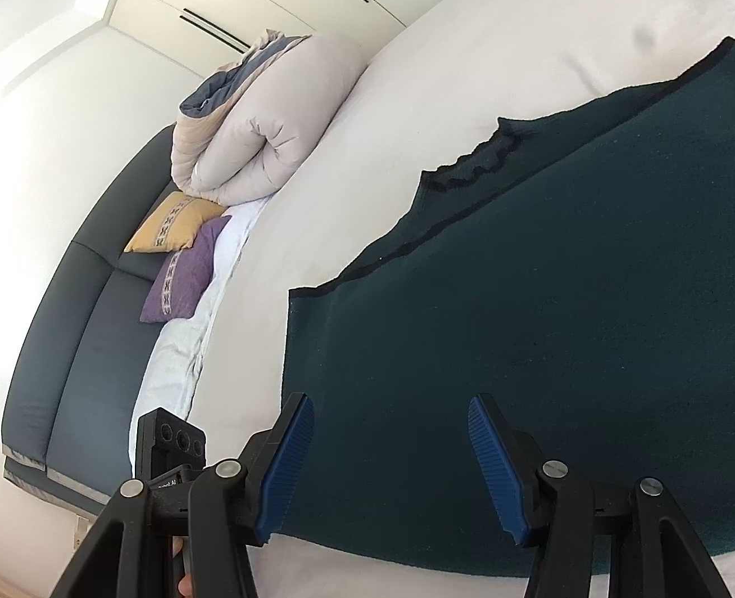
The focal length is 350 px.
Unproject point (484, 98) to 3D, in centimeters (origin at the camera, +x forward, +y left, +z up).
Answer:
(35.2, -13.4, 24.2)

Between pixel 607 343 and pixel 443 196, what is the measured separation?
0.691 feet

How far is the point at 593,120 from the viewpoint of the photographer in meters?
0.198

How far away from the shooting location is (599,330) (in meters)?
0.139

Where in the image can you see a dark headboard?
[72, 343]

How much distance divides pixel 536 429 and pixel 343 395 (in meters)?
0.171

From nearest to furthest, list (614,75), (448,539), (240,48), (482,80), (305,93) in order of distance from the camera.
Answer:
(448,539) < (614,75) < (482,80) < (305,93) < (240,48)

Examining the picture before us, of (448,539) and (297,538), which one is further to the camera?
(297,538)

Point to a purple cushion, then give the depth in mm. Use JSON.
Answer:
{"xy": [185, 270], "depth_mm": 1130}

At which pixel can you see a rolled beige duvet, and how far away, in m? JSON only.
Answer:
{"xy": [253, 118], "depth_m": 0.904}

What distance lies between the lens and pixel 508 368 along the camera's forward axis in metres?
0.175

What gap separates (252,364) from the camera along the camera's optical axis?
0.531 m

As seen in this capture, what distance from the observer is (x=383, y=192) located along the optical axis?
0.438m

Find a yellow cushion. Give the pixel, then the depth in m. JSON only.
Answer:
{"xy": [171, 224], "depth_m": 1.267}

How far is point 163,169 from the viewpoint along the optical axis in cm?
157.5

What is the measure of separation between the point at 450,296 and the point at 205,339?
2.943 feet

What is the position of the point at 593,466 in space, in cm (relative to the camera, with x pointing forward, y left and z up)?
(10.8, -9.1, -6.7)

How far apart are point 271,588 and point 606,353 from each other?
35.0 centimetres

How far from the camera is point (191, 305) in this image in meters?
1.077

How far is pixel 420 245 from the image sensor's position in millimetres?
293

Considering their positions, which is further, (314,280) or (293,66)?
(293,66)
